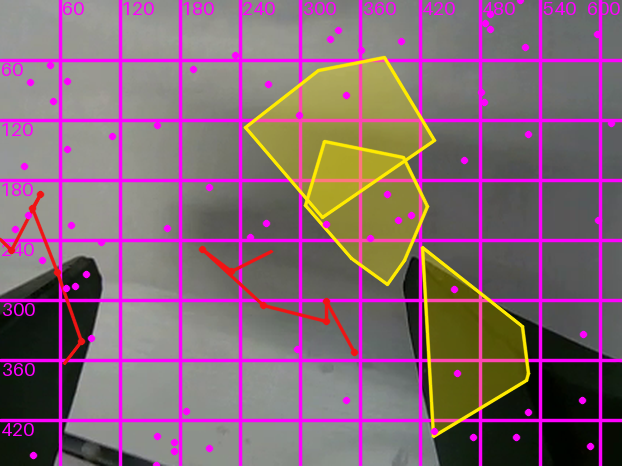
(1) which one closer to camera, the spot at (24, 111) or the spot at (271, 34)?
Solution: spot at (271, 34)
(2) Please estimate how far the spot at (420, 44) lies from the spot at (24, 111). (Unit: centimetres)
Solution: 13.0
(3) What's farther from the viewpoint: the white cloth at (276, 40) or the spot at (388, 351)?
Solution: spot at (388, 351)
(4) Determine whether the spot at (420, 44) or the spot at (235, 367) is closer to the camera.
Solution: spot at (420, 44)
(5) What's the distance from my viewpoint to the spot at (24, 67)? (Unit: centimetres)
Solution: 17.2
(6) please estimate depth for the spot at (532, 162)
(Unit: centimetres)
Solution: 14.5
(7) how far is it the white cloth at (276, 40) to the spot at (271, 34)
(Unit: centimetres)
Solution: 0.2
